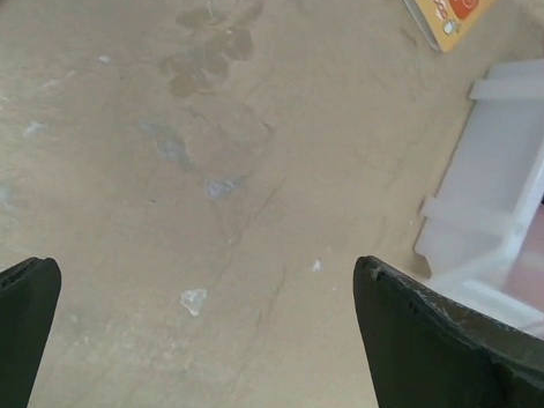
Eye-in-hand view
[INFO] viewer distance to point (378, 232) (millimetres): 350
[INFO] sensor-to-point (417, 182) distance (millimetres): 357
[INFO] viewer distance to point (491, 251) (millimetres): 302
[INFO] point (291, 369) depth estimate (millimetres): 338
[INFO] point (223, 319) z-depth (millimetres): 310
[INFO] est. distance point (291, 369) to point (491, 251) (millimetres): 146
